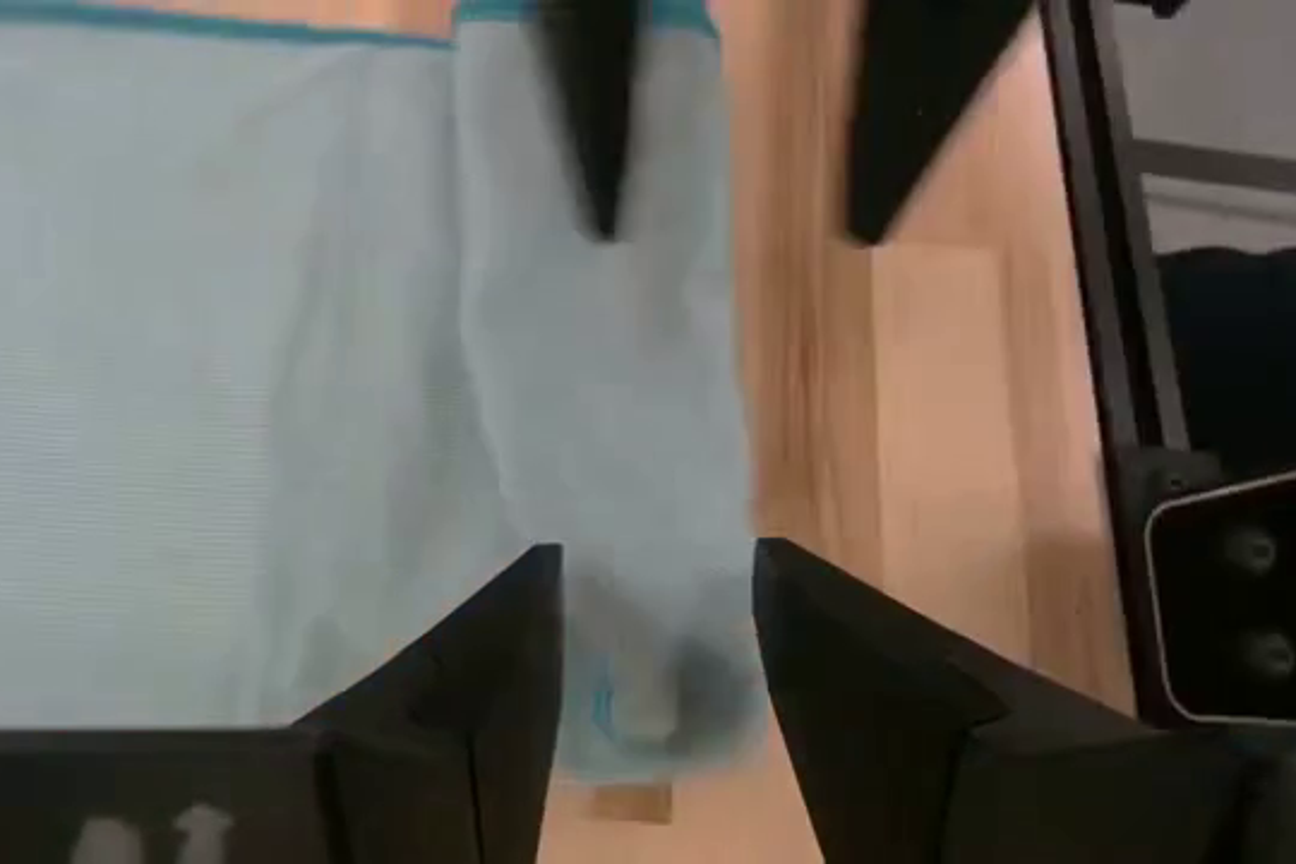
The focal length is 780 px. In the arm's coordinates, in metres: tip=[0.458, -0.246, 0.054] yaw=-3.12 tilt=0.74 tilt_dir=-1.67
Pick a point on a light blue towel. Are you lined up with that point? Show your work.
Light blue towel: at (243, 361)
Going straight down, the gripper lands at: (605, 632)
Offset right in the image ~ -0.081 m
Offset up in the image ~ 0.058 m
Image right, in the arm's axes = (cos(yaw), sin(yaw)) = (cos(-3.12), sin(-3.12)) = (-1.000, -0.022)
Image up, in the arm's axes = (-sin(yaw), cos(yaw)) = (0.022, -1.000)
Move = offset right * image right + offset up * image up = -0.081 * (-1.000, -0.022) + 0.058 * (0.022, -1.000) = (0.082, -0.056) m
Goal = tip + move = (0.458, -0.246) + (0.082, -0.056) = (0.540, -0.302) m
Length of the move = sqrt(0.082**2 + (-0.056)**2) = 0.099 m
Lined up (within 0.02 m)? 0.099 >= 0.02, so no
